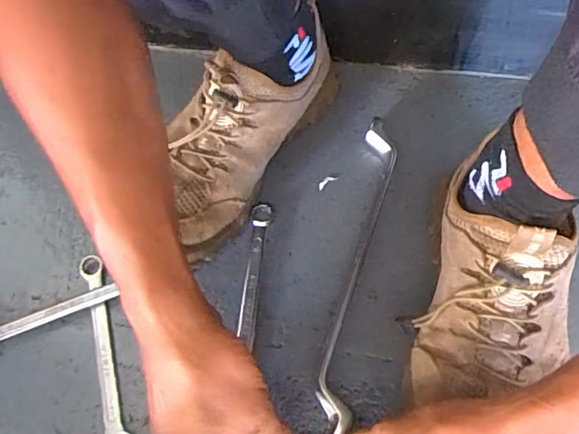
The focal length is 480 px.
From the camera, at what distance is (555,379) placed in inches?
8.95

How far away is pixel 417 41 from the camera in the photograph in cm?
50.2

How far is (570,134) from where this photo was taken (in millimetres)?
215

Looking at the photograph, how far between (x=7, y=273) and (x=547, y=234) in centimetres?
43.5

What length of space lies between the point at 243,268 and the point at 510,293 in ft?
0.720

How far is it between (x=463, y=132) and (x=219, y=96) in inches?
10.15

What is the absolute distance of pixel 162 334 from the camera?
27.8 centimetres

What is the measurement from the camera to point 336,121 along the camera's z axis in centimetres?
50.2

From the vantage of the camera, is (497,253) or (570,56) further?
(497,253)

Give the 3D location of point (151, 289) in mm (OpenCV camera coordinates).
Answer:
(-78, 41, 278)

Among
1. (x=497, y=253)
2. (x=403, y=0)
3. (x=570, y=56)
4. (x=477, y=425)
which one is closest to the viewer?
(x=570, y=56)

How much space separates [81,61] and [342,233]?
0.265 m

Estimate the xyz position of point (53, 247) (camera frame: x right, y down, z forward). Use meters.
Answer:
(-0.218, 0.028, 0.452)

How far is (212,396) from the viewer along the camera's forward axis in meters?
0.278

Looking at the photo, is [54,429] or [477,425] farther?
[54,429]

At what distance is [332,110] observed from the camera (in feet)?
1.659

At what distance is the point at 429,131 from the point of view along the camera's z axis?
49.9 cm

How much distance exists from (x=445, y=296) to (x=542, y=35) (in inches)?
11.76

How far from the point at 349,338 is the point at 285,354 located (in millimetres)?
55

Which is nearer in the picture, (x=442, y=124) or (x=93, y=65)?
(x=93, y=65)

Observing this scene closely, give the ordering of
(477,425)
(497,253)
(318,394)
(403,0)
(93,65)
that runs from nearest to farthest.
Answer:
(477,425) < (93,65) < (497,253) < (318,394) < (403,0)

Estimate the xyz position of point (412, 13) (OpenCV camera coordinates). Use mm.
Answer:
(122, -203, 476)

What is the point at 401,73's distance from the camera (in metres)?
0.527
